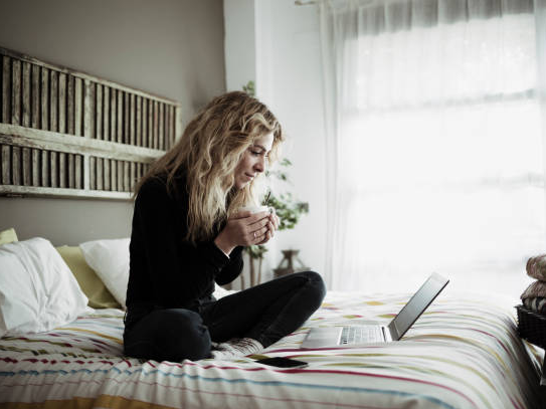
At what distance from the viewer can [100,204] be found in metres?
2.67

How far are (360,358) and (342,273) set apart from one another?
2.78 meters

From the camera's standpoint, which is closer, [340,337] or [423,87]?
[340,337]

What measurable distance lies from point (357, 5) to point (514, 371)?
3.28 meters

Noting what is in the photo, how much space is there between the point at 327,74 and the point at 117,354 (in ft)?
10.2

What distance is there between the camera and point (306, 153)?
13.6 ft

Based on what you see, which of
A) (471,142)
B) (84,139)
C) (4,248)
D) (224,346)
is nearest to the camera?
(224,346)

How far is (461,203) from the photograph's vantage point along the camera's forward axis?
355cm

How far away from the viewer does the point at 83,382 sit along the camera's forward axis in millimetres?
1068

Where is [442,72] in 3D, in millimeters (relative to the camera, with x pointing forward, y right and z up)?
(3594, 1234, 956)

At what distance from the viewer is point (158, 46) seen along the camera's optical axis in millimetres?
3174

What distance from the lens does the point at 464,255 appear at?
11.6 ft

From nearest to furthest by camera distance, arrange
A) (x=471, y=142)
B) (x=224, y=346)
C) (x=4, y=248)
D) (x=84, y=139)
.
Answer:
(x=224, y=346) → (x=4, y=248) → (x=84, y=139) → (x=471, y=142)

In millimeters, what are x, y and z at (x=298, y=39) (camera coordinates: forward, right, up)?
(4173, 212, 1390)

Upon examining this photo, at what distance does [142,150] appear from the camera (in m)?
2.86

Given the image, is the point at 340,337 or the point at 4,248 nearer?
the point at 340,337

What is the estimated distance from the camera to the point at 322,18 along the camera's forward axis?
3.93 metres

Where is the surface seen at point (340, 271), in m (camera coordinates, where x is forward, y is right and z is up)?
(3.80, 0.52, -0.52)

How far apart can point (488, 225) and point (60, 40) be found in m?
2.93

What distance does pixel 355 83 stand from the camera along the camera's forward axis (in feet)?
12.6

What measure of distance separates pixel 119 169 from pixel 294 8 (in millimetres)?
2284

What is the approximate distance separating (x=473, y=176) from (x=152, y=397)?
3.11 metres

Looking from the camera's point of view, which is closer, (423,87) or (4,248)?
(4,248)
